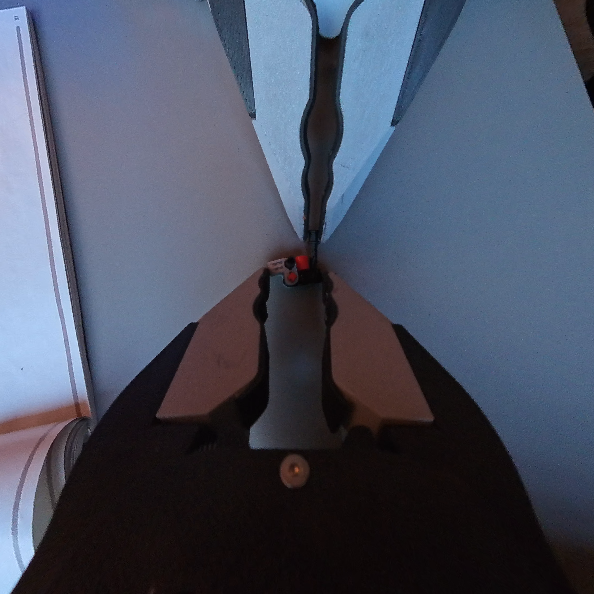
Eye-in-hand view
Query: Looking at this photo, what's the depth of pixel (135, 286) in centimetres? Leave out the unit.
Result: 15.0
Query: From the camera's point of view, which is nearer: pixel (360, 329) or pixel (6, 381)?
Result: pixel (360, 329)
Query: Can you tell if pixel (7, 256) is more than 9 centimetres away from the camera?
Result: yes
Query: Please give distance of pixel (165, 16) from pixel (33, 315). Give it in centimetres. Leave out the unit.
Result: 21.1
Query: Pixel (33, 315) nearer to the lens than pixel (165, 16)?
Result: yes
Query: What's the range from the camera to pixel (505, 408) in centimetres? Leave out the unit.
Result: 15.4
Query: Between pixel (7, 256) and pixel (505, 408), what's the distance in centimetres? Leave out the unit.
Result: 31.0
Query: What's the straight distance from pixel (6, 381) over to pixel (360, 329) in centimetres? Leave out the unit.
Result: 19.1
